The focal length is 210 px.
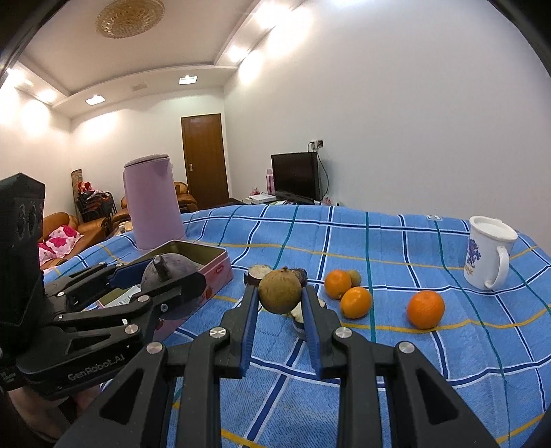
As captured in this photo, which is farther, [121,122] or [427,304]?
[121,122]

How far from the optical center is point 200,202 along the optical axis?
14.101ft

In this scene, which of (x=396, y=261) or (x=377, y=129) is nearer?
(x=396, y=261)

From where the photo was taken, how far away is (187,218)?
1.927ft

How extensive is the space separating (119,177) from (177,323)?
451.0 centimetres

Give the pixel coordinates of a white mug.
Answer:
(487,252)

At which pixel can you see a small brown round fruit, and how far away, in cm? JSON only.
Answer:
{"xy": [280, 289], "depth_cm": 11.7}

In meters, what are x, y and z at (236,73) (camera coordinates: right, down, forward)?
(-0.767, -3.037, 2.991)

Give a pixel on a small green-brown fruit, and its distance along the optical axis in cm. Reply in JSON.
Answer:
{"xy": [353, 277], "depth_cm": 27.7}

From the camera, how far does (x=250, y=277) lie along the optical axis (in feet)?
0.906

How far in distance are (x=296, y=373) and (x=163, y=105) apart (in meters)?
4.863

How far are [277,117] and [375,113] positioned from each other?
1404 mm

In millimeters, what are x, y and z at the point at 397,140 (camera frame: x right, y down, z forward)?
(786, -639, 1132)

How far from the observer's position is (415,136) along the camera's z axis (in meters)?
1.004

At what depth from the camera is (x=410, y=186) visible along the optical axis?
3.772ft

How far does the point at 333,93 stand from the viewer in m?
1.452

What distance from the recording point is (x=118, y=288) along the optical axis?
290 mm

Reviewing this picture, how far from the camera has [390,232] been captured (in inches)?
14.31

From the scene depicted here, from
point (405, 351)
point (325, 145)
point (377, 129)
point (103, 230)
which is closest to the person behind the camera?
point (405, 351)

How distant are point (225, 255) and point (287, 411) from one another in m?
0.234
